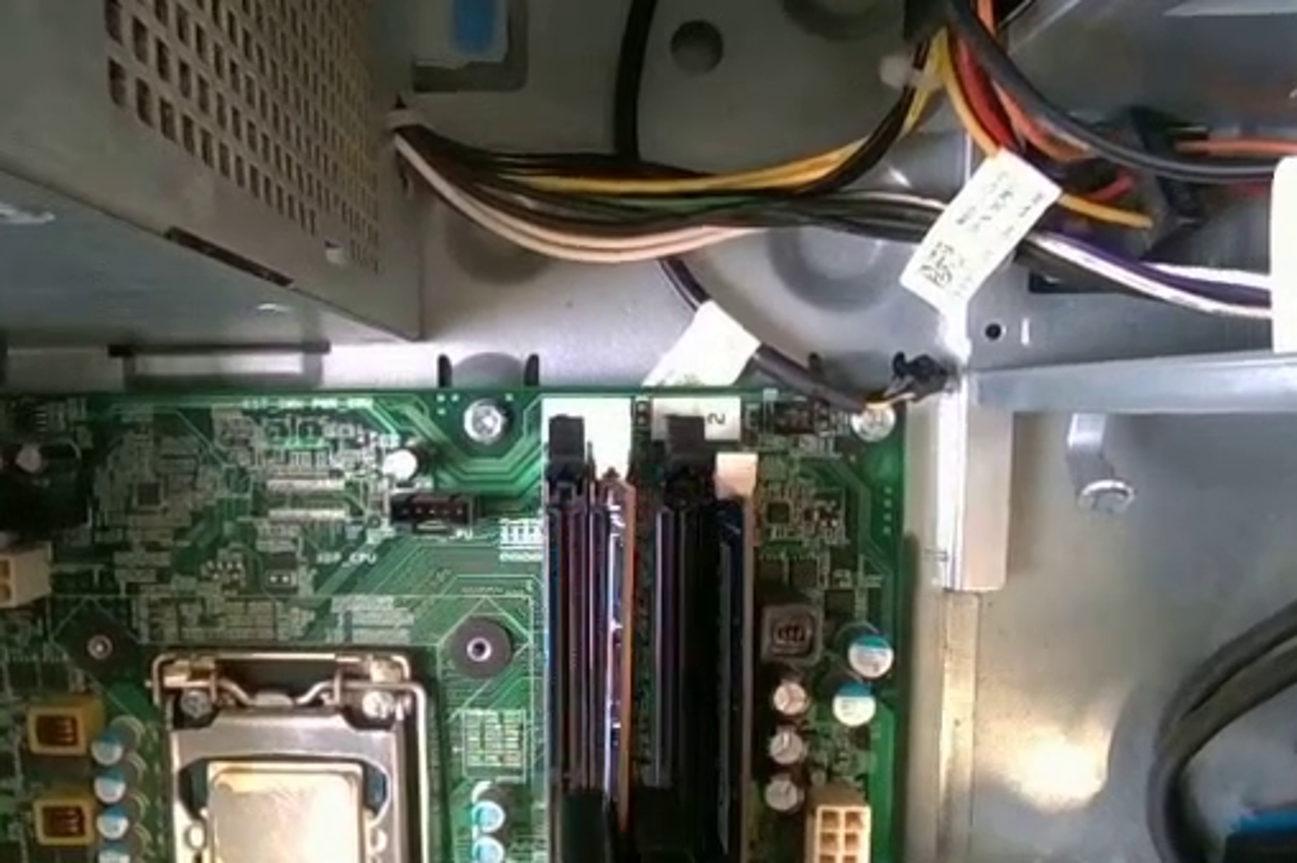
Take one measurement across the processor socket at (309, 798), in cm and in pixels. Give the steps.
Real size ~ 4.9 cm
Endpoints: (172, 813), (424, 787)
Size in the image = sqrt((424 - 172)**2 + (813 - 787)**2) = 253 px
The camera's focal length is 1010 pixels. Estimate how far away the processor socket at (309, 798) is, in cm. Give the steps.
Distance = focal length * real size / size in the image = 1010 * 4.9 / 253 = 19.6 cm
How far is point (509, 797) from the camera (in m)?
0.198
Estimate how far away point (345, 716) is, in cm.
19.4
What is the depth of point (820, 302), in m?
0.196
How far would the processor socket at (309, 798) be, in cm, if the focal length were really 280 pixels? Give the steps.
Distance = focal length * real size / size in the image = 280 * 4.9 / 253 = 5.4 cm
